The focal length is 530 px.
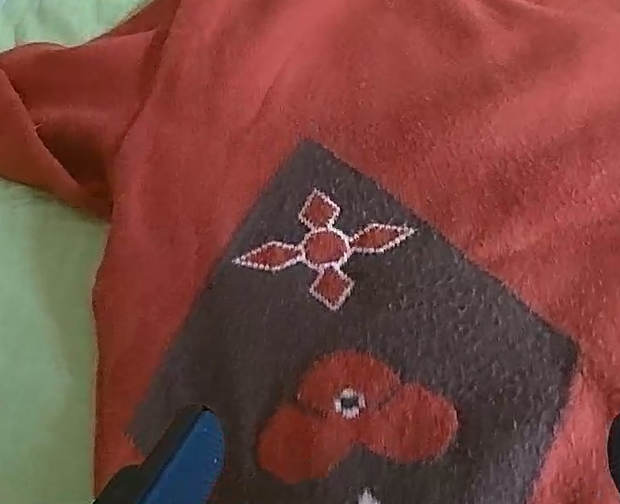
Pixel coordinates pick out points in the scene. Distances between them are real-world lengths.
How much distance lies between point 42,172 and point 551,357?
26.5cm

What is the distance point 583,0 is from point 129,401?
371mm

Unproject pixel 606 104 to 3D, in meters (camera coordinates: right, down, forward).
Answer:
(0.153, -0.080, 0.242)

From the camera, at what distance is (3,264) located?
0.251m

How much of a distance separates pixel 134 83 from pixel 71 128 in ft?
0.146

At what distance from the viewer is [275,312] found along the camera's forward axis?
0.205 m

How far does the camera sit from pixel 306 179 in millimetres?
236

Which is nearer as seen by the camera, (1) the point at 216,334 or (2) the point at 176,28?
(1) the point at 216,334

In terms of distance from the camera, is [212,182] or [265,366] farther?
[212,182]

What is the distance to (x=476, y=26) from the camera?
0.957 ft

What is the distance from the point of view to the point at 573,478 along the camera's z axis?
149 millimetres

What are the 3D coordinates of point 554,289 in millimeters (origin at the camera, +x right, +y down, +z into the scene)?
(93, 15, 189)

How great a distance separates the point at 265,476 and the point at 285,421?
21 mm

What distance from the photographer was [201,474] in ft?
0.331

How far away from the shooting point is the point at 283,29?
297 mm

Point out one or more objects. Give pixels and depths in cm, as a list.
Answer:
- orange sweater (597, 202): 20.8 cm

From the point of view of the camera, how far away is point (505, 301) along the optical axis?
19.0 cm
